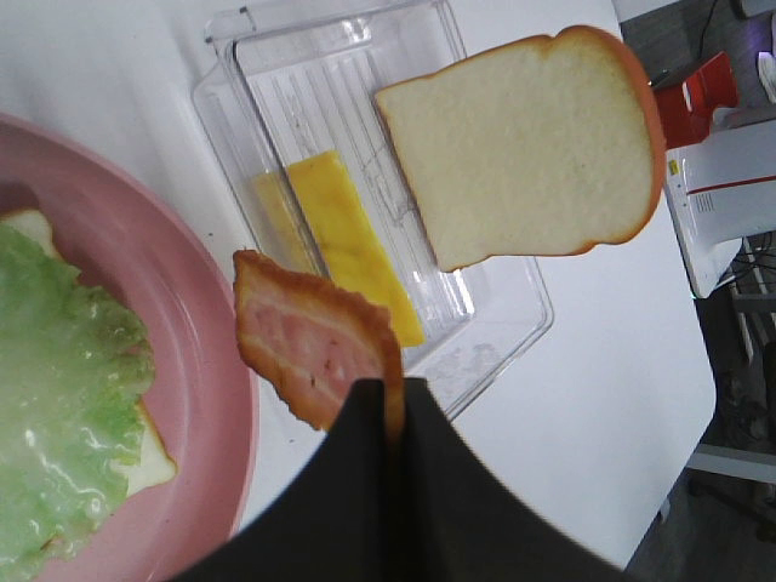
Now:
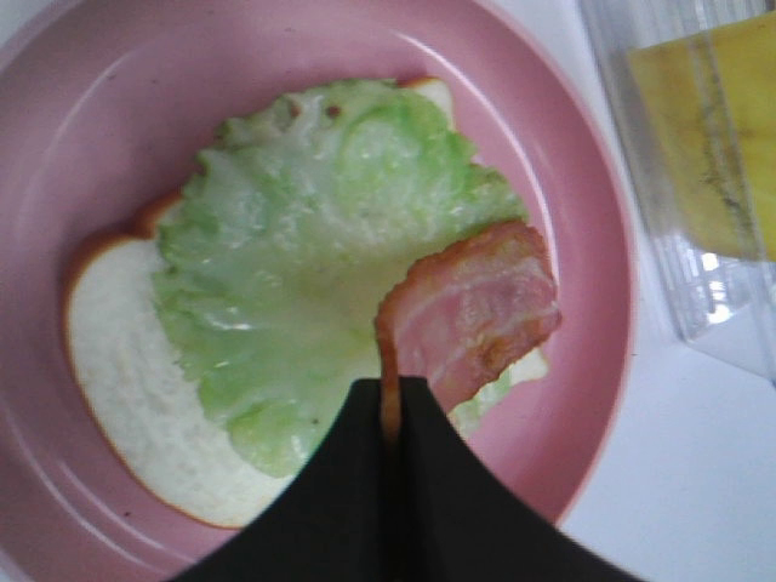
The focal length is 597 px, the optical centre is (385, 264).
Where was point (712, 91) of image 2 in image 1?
[295, 214]
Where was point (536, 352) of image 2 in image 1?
[159, 454]
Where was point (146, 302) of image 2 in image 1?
out of view
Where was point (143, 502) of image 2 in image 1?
out of view
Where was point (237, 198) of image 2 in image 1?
out of view
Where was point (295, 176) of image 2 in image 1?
out of view
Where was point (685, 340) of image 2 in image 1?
hidden
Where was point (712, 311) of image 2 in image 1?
hidden
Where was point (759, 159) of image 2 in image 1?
[338, 267]
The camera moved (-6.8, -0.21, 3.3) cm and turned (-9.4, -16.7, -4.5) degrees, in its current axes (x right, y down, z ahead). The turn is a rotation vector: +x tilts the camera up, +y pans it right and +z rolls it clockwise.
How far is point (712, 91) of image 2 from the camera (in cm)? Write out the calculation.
Same point in image 1: (295, 214)
Lens distortion: small
Corrected for the turn = (295, 214) rotated by (9.4, 16.7, 4.5) degrees = (479, 112)
Parallax in x = 479 - 712 = -233 px
Pixels from centre = 479 - 385 = 94 px
Depth = (focal length * move right - pixels from centre * move ahead) / parallax = (597 * (-6.8) - 94 * 3.3) / (-233) = (-4059.6 - 310.2) / (-233) = -4369.8 / (-233) = 18.8 cm
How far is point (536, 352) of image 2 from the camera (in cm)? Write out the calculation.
Same point in image 1: (159, 454)
Lens distortion: small
Corrected for the turn = (159, 454) rotated by (9.4, 16.7, 4.5) degrees = (338, 332)
Parallax in x = 338 - 536 = -198 px
Pixels from centre = 338 - 385 = -47 px
Depth = (focal length * move right - pixels from centre * move ahead) / parallax = (597 * (-6.8) - (-47) * 3.3) / (-198) = (-4059.6 - (-155.1)) / (-198) = -3904.5 / (-198) = 19.7 cm
